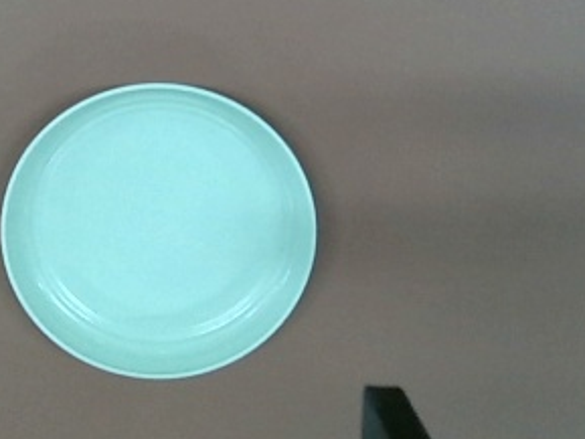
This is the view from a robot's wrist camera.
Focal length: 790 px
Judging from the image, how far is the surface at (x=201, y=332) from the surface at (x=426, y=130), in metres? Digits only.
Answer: 0.199
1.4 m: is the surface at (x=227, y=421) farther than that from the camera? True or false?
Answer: False
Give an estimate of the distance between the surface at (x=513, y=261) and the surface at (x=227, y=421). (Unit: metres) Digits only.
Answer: 0.225
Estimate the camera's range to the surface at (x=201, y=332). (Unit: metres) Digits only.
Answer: 0.535
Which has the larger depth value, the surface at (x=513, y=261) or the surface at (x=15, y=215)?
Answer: surface at (x=513, y=261)
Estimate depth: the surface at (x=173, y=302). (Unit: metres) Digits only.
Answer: 0.531
